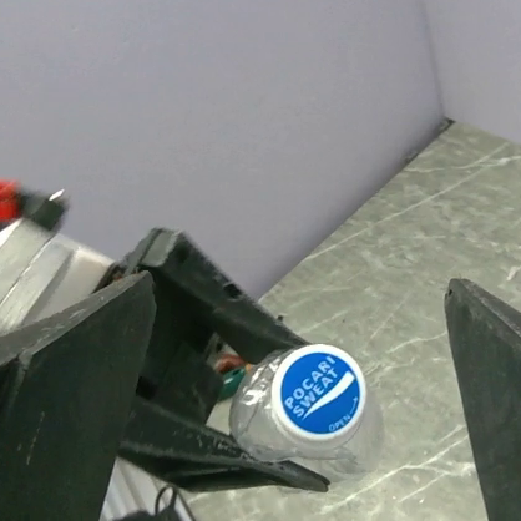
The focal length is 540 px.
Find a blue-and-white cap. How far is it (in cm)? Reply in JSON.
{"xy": [320, 384], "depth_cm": 16.6}
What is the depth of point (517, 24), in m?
0.724
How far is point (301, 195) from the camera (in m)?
0.842
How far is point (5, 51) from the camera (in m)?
0.540
